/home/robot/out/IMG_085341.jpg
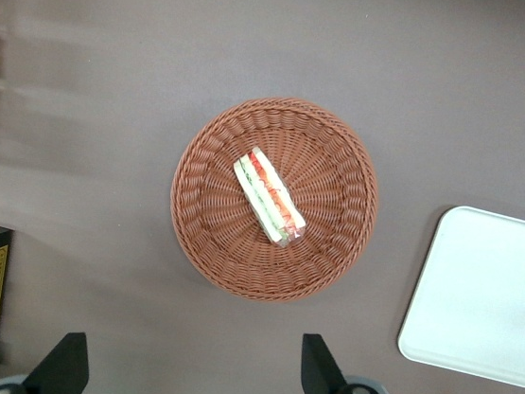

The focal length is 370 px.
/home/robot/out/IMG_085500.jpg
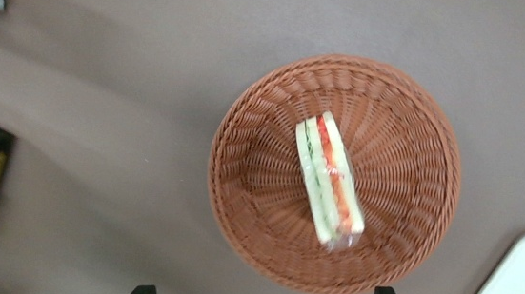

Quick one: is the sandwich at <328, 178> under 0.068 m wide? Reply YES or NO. YES
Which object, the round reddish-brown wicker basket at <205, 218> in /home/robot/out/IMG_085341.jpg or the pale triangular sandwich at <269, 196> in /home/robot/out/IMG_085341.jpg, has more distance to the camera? That would be the round reddish-brown wicker basket.
